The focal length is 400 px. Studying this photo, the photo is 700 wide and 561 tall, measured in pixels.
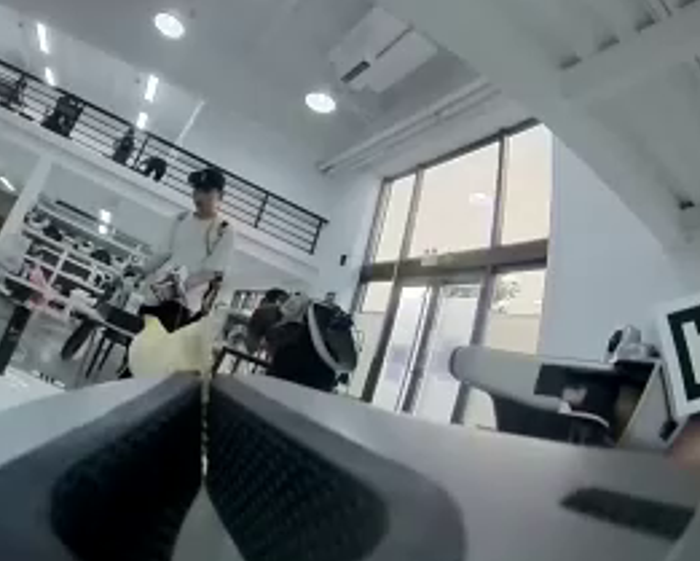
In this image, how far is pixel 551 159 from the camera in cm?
476.7

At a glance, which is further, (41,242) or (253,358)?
(41,242)

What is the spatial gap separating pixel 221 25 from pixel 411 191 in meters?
3.956

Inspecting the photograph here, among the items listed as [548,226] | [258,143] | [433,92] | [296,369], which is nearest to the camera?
[296,369]

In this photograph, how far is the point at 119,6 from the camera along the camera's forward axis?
4542 millimetres

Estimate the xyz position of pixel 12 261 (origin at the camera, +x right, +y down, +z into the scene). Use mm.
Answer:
(-4569, -43, 4328)

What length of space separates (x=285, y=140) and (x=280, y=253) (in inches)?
84.79

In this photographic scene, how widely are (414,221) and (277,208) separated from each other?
2.238 meters

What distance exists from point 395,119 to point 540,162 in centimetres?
226.3

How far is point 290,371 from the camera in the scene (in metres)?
2.382

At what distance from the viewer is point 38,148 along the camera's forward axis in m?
4.462

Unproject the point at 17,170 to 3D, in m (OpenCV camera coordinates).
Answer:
(-4.849, -1.478, 4.470)

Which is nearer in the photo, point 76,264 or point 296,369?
point 296,369

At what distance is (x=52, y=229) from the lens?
488.5 centimetres

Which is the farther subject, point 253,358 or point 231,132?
point 231,132

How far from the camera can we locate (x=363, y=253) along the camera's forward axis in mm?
6856

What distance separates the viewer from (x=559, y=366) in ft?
0.862

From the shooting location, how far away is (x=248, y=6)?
474.8 centimetres

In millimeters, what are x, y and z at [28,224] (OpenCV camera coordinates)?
(-4562, -636, 4569)

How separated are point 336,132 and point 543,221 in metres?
3.742

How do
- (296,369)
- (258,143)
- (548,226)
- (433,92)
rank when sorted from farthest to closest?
(258,143) → (433,92) → (548,226) → (296,369)

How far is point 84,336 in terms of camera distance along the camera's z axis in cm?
274.5

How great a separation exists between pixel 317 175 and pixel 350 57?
237.3 centimetres
